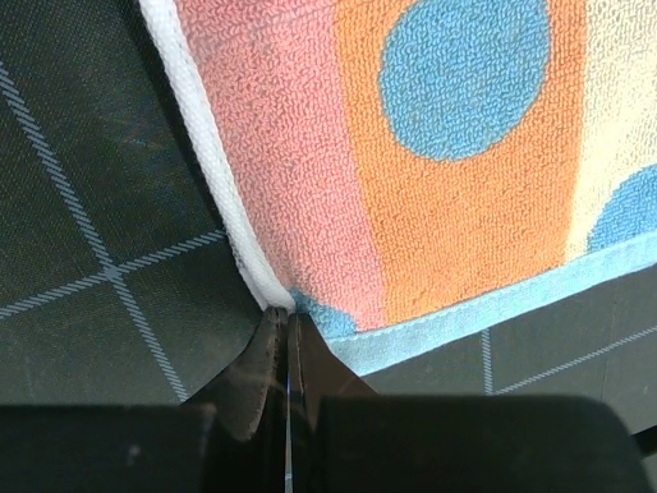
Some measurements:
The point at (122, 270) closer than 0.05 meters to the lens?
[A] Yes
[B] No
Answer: [B]
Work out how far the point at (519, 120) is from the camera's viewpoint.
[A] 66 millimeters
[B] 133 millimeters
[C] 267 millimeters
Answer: [B]
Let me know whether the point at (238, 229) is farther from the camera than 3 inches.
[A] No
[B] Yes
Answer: [B]
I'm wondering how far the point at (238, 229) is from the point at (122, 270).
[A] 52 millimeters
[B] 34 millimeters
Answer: [B]
